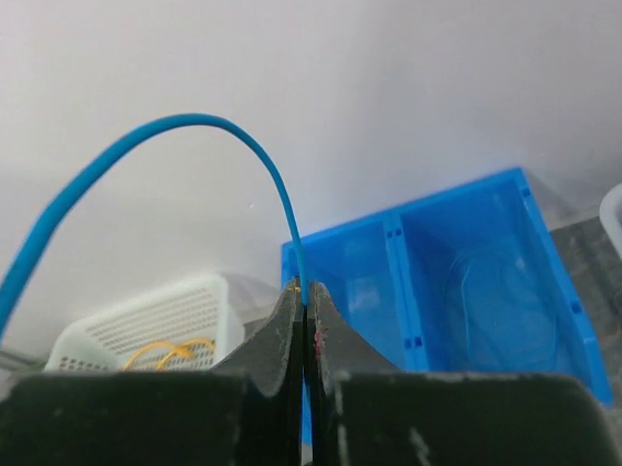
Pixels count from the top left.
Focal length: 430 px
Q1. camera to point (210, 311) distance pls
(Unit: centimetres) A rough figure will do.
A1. 66

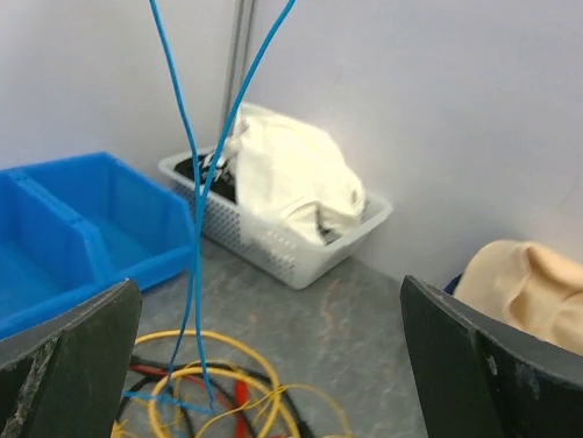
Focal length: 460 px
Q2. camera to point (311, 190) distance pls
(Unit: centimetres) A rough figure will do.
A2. 73

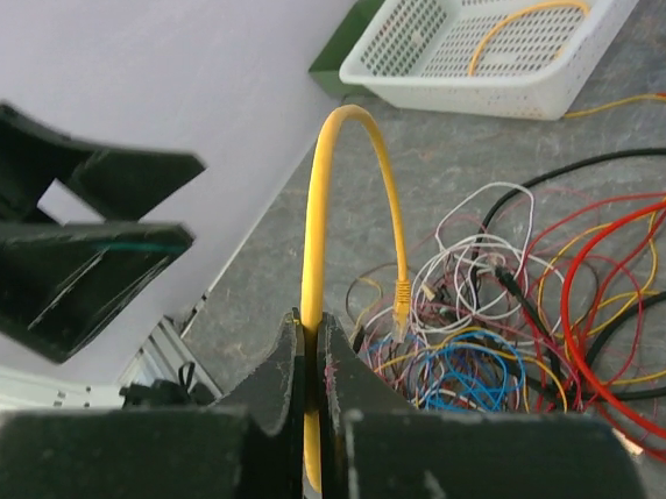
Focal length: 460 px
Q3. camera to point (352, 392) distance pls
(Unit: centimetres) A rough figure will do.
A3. 8

